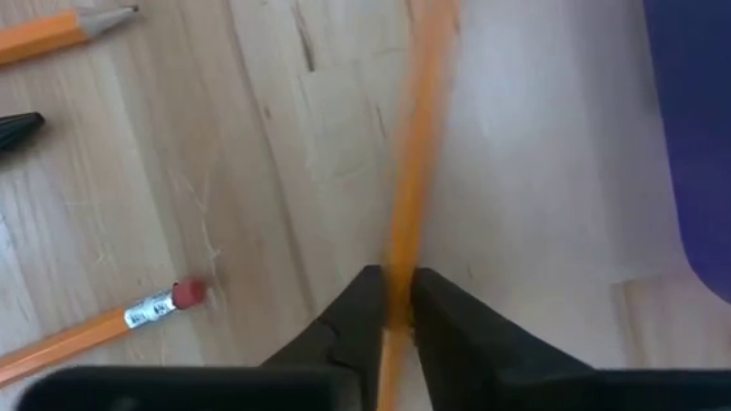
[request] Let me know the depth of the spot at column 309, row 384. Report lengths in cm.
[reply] It's 3.5 cm away.
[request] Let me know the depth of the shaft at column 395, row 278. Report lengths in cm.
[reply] It's 9.9 cm away.
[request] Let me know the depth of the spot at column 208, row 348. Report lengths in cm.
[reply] It's 10.5 cm away.
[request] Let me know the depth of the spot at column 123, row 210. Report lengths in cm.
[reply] It's 10.1 cm away.
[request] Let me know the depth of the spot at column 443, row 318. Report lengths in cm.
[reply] It's 7.9 cm away.
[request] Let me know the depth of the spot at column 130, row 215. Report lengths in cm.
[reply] It's 10.1 cm away.
